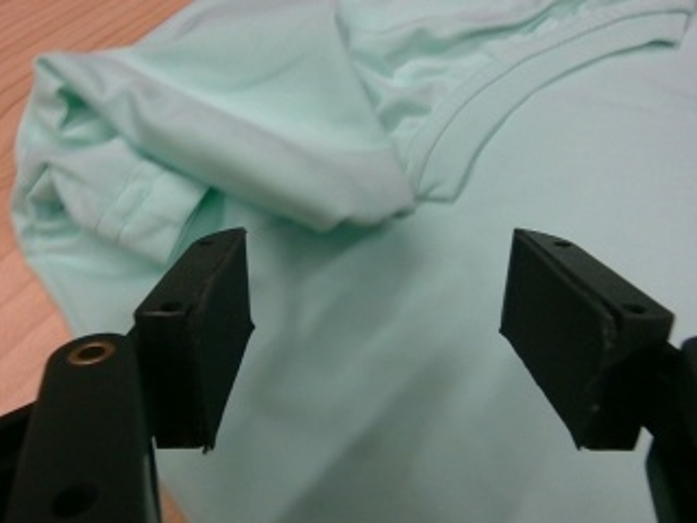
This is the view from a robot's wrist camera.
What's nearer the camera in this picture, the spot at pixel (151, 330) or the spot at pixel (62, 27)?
the spot at pixel (151, 330)
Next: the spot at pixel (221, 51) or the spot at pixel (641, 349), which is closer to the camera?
the spot at pixel (641, 349)
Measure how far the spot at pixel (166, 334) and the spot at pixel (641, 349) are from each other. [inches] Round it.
3 in
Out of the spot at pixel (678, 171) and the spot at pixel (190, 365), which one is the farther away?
the spot at pixel (678, 171)
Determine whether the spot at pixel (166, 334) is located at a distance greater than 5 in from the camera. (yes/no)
no
